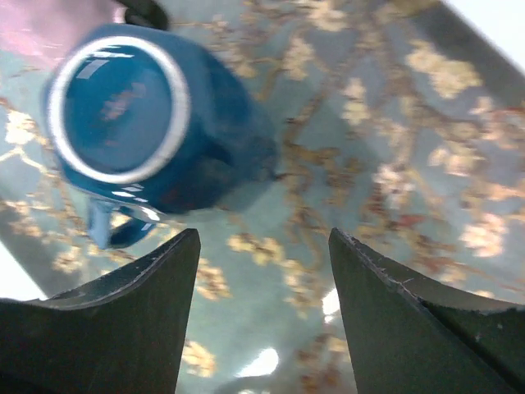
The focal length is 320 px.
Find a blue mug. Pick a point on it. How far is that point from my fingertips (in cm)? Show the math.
Where the fingertips would meet: at (263, 235), depth: about 14.9 cm
Blue mug: at (157, 131), depth: about 9.9 cm
Forward = object depth - fingertip depth = 9.9 - 14.9 = -5.0 cm
Right of the fingertips: about -3.2 cm
Down from the fingertips: about -3.8 cm
Total distance = sqrt(forward^2 + right^2 + down^2) = sqrt((-5.0)^2 + (-3.2)^2 + (-3.8)^2) = 7.0 cm
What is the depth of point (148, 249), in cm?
22.0
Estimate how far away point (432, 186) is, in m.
0.197
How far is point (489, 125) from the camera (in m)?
0.193
